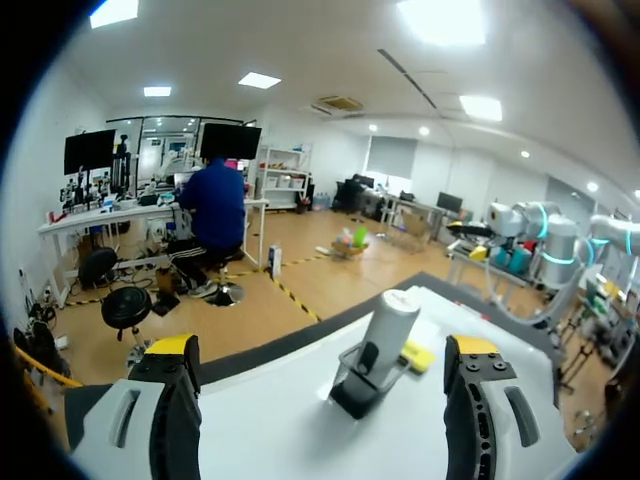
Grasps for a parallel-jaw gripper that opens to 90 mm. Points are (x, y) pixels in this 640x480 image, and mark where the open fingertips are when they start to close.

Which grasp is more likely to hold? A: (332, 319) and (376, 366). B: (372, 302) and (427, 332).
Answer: B

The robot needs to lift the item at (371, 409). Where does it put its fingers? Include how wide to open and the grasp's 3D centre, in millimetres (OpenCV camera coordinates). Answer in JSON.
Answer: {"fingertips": [[366, 308], [421, 329]], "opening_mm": 70, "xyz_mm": [77, 80, 220]}

